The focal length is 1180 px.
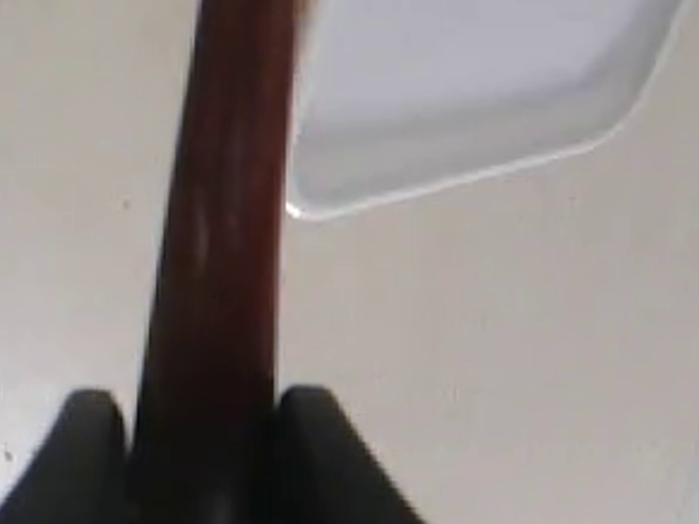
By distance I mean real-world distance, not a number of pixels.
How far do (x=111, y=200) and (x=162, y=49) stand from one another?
4.3 cm

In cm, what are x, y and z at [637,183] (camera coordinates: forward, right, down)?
(53.8, 12.5, -3.5)

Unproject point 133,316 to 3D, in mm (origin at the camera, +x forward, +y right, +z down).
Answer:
(337, -62, 16)

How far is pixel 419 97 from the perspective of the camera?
375 mm

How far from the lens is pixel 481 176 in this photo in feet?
1.347

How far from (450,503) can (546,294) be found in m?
0.121

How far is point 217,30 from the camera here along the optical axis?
11.1 cm

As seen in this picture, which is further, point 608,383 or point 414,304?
point 608,383

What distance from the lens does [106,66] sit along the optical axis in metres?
0.277

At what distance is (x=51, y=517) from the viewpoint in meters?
0.089

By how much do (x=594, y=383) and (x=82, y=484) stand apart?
1.848 feet

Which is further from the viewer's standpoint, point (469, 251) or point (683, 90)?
point (683, 90)

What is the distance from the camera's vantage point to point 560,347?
1.901 ft

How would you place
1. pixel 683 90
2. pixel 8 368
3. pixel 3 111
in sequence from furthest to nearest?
1. pixel 683 90
2. pixel 8 368
3. pixel 3 111

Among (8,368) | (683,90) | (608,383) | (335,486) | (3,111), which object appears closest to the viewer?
(335,486)

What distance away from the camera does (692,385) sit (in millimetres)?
755

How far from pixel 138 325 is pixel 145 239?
31 mm

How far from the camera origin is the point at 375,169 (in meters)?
0.373

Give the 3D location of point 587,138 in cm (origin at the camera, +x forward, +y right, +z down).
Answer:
(45.1, 8.7, -4.6)

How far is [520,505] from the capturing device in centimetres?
65.9

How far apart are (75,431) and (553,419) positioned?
538mm

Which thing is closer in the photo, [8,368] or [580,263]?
[8,368]

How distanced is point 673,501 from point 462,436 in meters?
0.366
